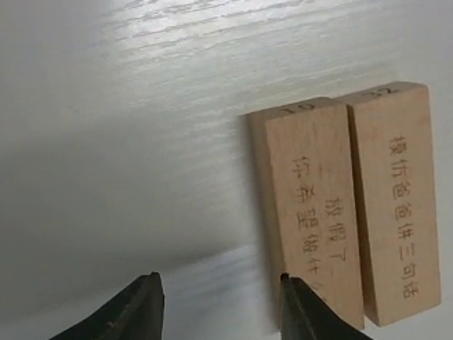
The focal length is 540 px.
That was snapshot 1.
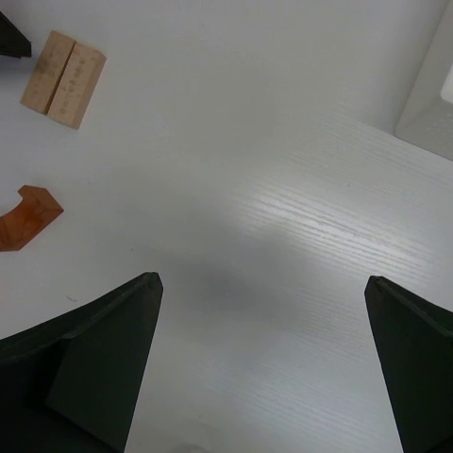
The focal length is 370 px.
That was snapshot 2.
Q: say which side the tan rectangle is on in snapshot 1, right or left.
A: right
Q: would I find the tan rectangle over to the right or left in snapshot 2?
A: left
